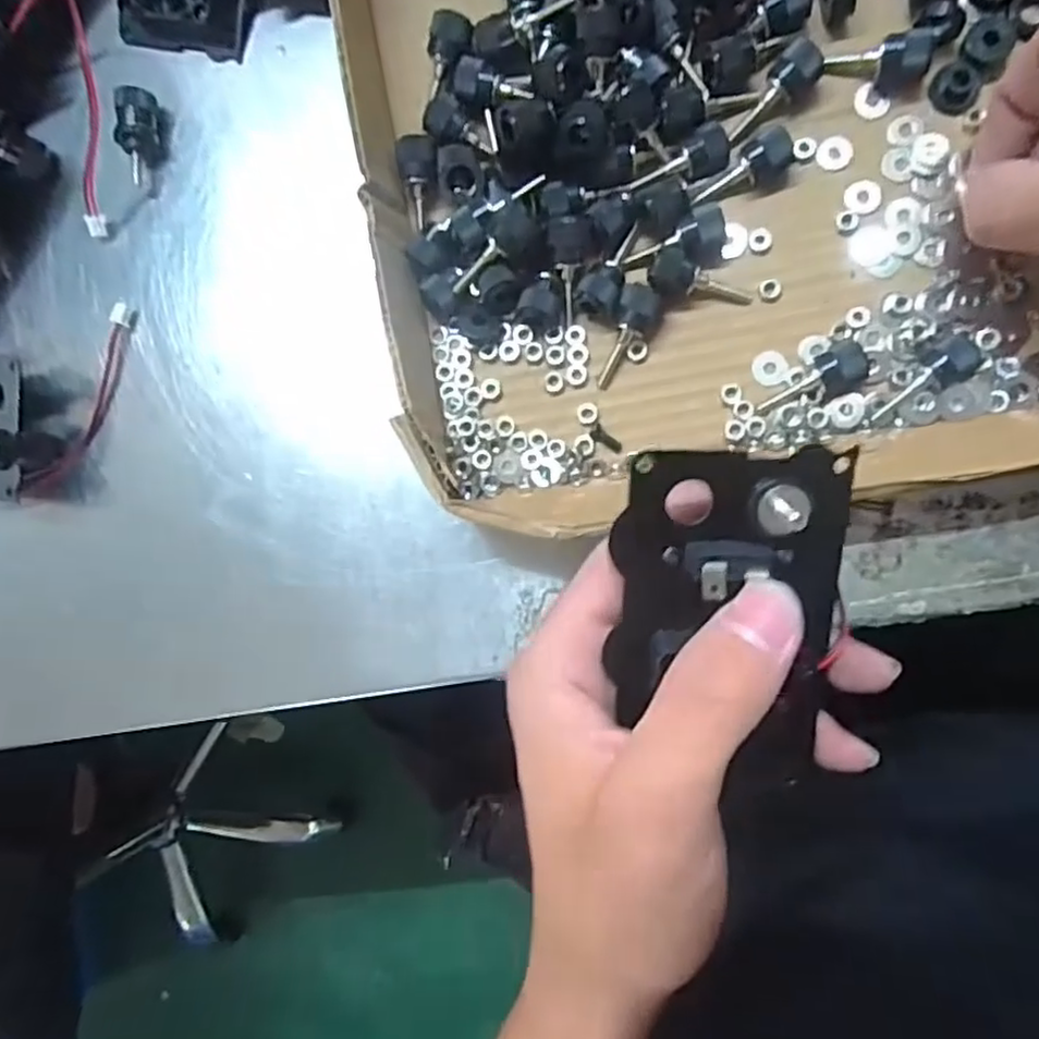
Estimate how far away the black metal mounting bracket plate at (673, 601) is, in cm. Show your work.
Edge pixels: (724, 450), (726, 794)
Real size: about 8.6 cm
Size in the image = sqrt((726 - 724)^2 + (794 - 450)^2) = 344 px
Focal length: about 730 px
Depth = focal length * real size / size in the image = 730 * 8.6 / 344 = 18.2 cm
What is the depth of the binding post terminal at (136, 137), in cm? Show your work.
Edge pixels: (138, 86), (139, 188)
Real size: about 3.9 cm
Size in the image = sqrt((139 - 138)^2 + (188 - 86)^2) = 102 px
Depth = focal length * real size / size in the image = 730 * 3.9 / 102 = 27.9 cm
